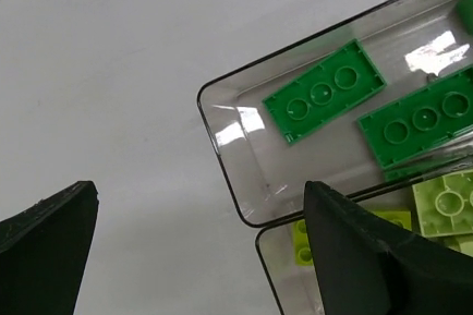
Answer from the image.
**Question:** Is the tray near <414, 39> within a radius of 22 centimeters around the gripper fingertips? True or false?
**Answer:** true

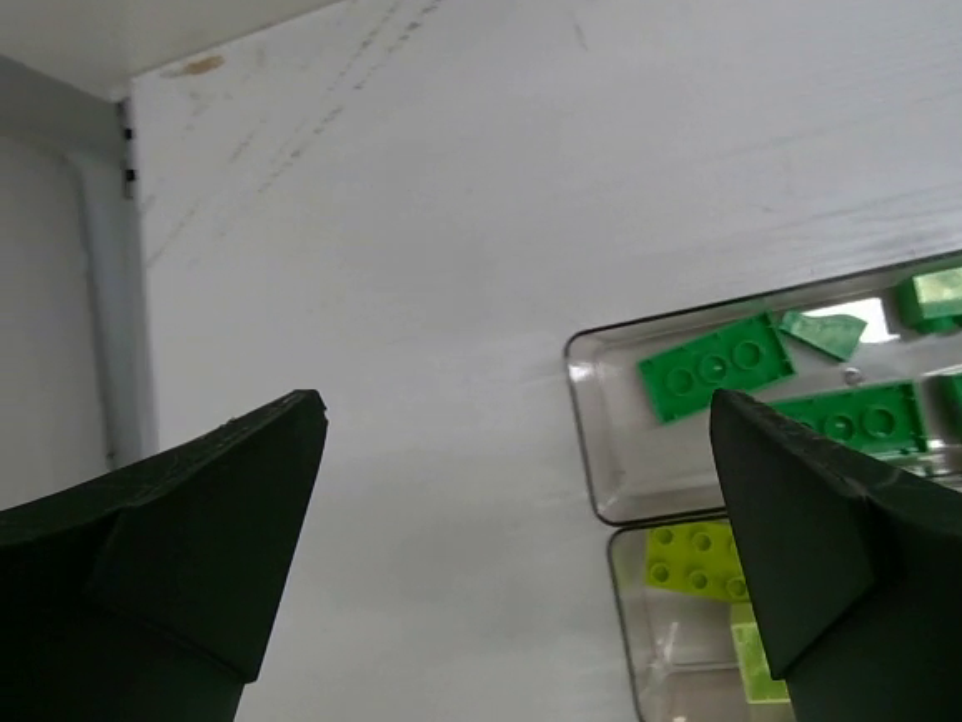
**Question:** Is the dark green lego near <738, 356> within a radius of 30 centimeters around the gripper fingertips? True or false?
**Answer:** true

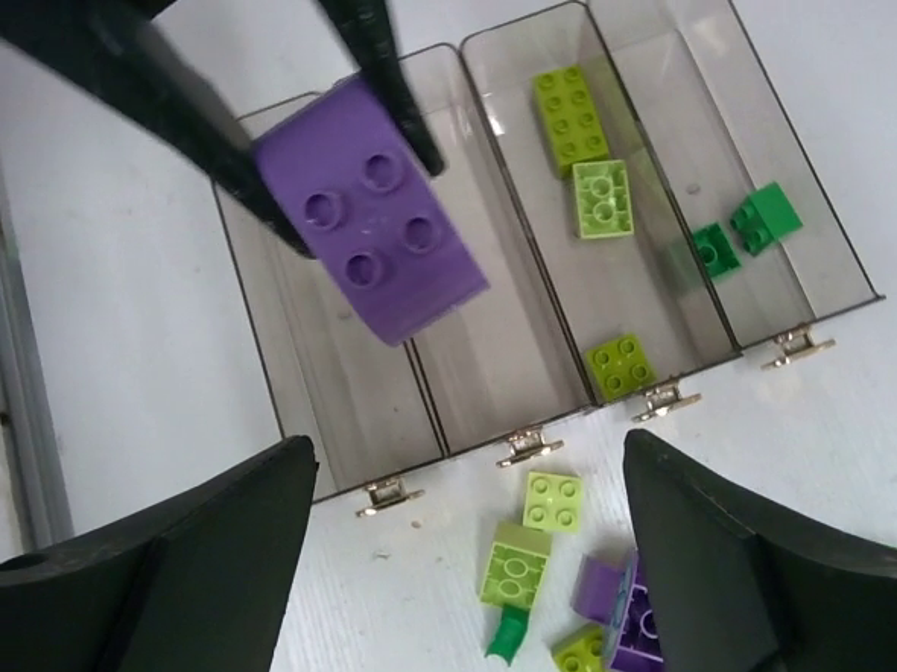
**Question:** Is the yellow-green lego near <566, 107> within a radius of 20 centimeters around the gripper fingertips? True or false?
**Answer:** false

